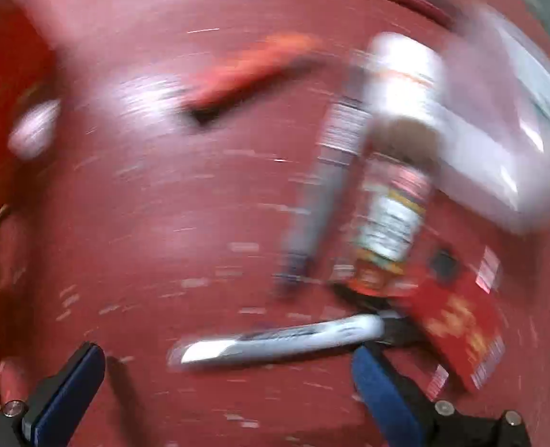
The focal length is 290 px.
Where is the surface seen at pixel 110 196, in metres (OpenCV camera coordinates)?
(-0.068, -0.013, 0.110)

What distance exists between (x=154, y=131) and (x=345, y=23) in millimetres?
130

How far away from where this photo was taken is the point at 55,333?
0.310 ft

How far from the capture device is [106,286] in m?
0.102

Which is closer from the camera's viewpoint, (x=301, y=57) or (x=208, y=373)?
(x=208, y=373)

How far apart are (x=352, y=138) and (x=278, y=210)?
0.045m

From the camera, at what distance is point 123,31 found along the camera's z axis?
0.425ft

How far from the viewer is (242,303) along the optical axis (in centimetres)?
10.7

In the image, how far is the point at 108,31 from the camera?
0.424 ft

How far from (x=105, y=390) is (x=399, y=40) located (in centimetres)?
20.7

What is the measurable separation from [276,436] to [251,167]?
0.111 metres

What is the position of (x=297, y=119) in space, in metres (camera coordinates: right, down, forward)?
(0.011, -0.046, 0.125)

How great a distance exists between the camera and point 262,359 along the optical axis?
100 millimetres

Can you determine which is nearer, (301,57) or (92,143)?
(92,143)

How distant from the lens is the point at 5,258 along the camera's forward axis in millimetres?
97

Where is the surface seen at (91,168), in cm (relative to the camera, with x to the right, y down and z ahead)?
(-8.0, -2.7, 11.1)

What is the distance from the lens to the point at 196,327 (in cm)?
10.3

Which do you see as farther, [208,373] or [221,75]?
[221,75]

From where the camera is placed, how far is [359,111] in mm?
117

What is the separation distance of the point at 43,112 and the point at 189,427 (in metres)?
0.174

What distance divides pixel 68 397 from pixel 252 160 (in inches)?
4.35
